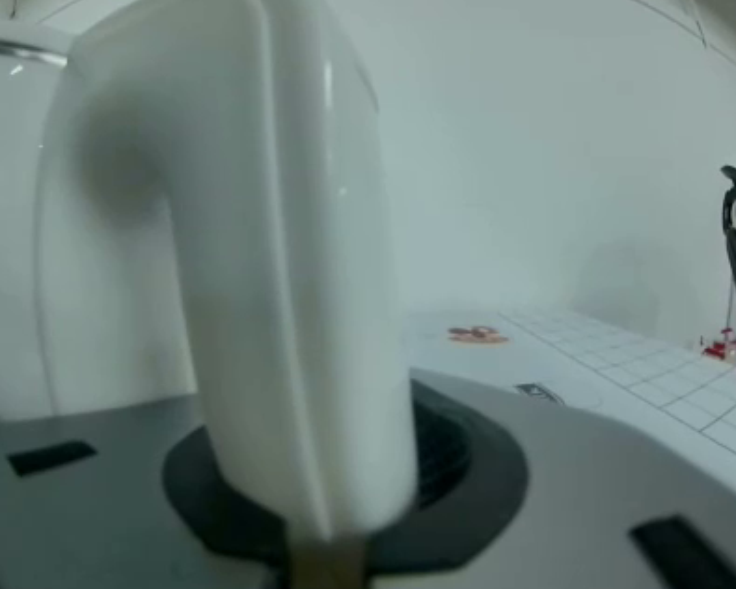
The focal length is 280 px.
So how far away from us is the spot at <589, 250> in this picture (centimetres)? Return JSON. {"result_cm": 75.5}
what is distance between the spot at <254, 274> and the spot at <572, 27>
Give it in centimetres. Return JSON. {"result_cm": 130.5}
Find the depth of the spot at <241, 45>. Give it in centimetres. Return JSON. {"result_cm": 4.8}
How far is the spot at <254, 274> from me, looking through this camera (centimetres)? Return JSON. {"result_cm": 6.1}
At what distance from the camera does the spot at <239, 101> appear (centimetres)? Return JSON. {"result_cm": 5.2}
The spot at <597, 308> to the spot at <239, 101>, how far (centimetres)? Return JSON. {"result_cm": 108.8}
